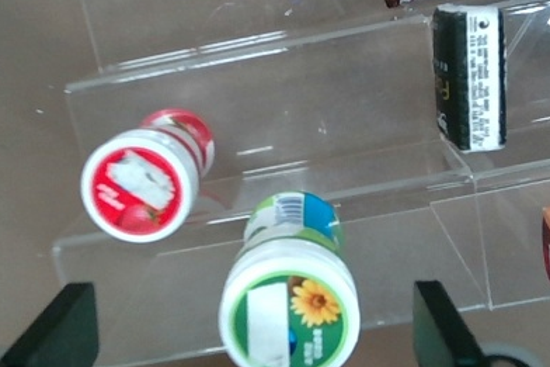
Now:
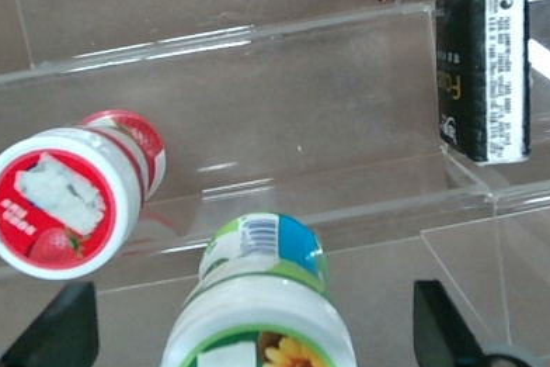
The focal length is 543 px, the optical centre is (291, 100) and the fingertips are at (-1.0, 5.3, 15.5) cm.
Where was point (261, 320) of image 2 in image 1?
[290, 268]
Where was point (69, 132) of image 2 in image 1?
[145, 133]
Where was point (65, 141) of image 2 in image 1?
[143, 140]
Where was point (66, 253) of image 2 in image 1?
[146, 223]
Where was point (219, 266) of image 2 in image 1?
[260, 232]
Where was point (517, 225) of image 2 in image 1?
[503, 198]
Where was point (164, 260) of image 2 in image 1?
[217, 228]
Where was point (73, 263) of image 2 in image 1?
[152, 230]
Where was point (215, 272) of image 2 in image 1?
[256, 236]
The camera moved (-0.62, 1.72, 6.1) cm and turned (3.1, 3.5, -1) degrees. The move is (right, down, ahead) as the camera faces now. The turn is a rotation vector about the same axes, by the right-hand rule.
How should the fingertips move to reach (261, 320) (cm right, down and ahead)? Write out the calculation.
Same point in image 1: (290, 268)
Lens distortion: small, but there's too little parallax to triangulate reliably
Depth by eye ≈ 13.8 cm
Right of the camera = (x - centre x) × depth / focal length = (261 - 291) × 13.8 / 543 = -0.8 cm
Down from the camera = (y - centre y) × depth / focal length = (320 - 100) × 13.8 / 543 = 5.6 cm
From the fingertips = (right, down, depth) - fingertips = (-0.8, 5.6, 13.8) - (-1.0, 5.3, 15.5) = (0.2, 0.3, -1.7) cm
Between the fingers? yes
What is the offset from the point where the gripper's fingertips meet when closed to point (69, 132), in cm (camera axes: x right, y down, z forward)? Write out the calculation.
Same point in image 1: (145, 133)
Lens distortion: small
Without the rotation = (145, 133) rotated by (-3.1, -3.5, 1) degrees = (107, 161)
Disparity in x = 107 - 69 = 38 px
Pixels from centre = 107 - 291 = -184 px
Depth = (focal length × move right - pixels from centre × move ahead) / disparity = (543 × (-0.62) - (-184) × 6.1) / 38 = (-336.66 - (-1122.4)) / 38 = 785.74 / 38 = 20.7 cm
Right of the camera = (x - centre x) × depth / focal length = (69 - 291) × 20.7 / 543 = -8.5 cm
Down from the camera = (y - centre y) × depth / focal length = (132 - 100) × 20.7 / 543 = 1.2 cm
From the fingertips = (right, down, depth) - fingertips = (-8.5, 1.2, 20.7) - (-1.0, 5.3, 15.5) = (-7.5, -4.1, 5.2) cm
Between the fingers? no
